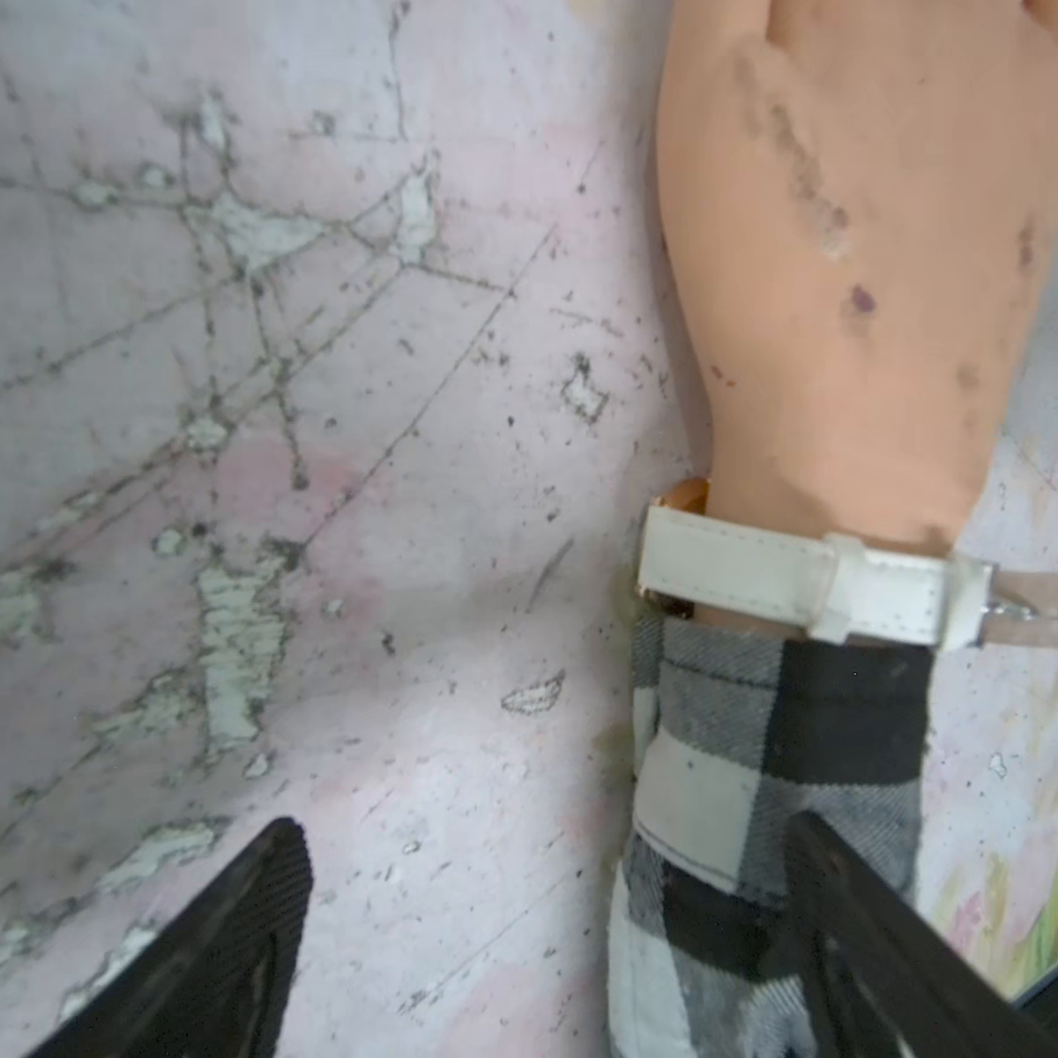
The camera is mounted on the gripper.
the strap at pixel (830, 585) observed depth: 0.10 m
the strap at pixel (830, 585) end-to-end length: 0.06 m
